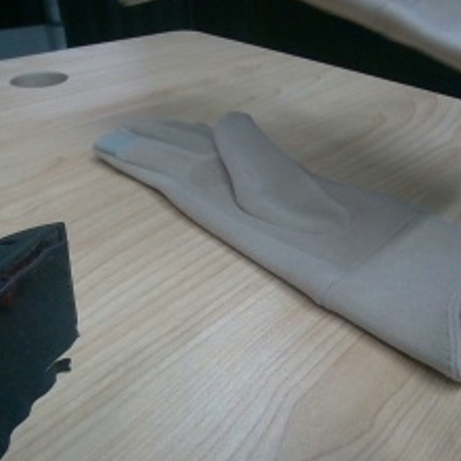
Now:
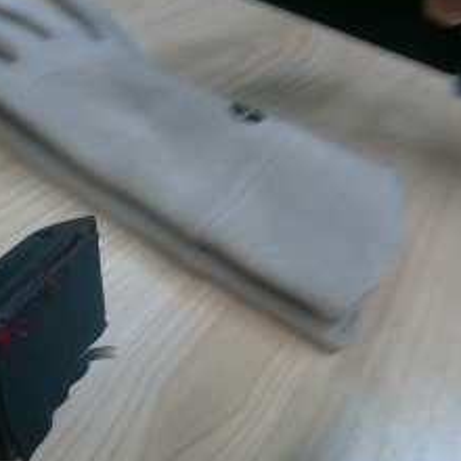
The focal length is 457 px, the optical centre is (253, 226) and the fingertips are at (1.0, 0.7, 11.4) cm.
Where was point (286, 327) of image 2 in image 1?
[412, 362]
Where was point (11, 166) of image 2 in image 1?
[175, 222]
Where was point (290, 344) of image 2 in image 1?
[417, 377]
